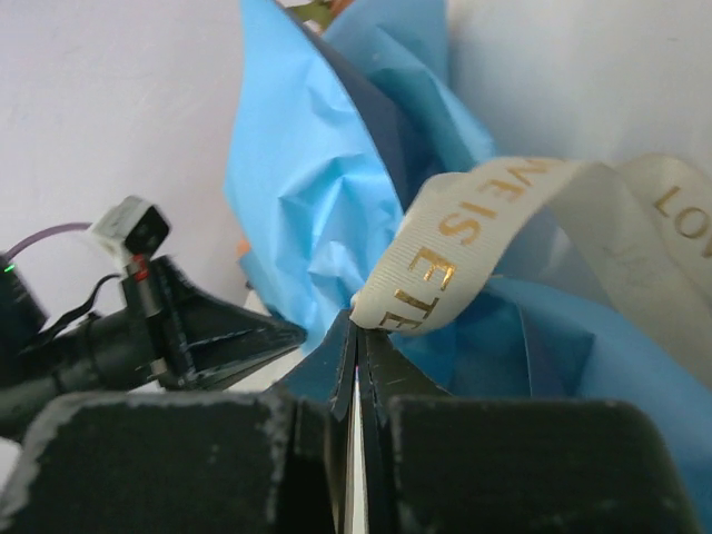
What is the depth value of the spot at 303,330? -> About 0.295 m
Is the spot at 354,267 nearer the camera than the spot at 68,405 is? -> No
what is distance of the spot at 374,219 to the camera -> About 0.208 m
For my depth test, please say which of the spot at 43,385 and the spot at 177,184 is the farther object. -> The spot at 177,184
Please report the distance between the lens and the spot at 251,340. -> About 0.298 m
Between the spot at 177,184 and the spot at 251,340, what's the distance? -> About 0.353 m
